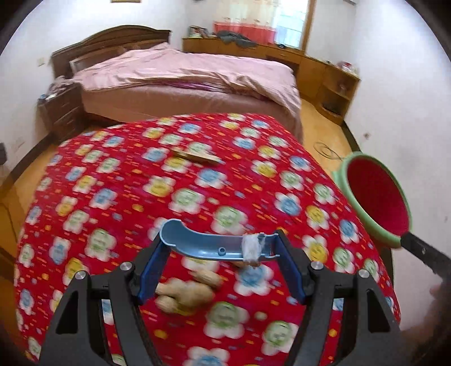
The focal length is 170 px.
Q: How far off is the flat brown packet from whoever took this picture? Tell me briefly.
A: Looking through the camera, the flat brown packet is about 265 mm away.
Q: please estimate depth for the white crumpled wad
Tell me briefly.
A: The distance from the camera to the white crumpled wad is 102 mm.
Q: The white crumpled wad — how wide is it in reality? Tell me briefly.
A: From the image, the width of the white crumpled wad is estimated at 13 mm.
Q: From where this photo was taken, how far away is the red flower-print cloth? Tell me briefly.
A: In camera coordinates, the red flower-print cloth has a depth of 214 mm.
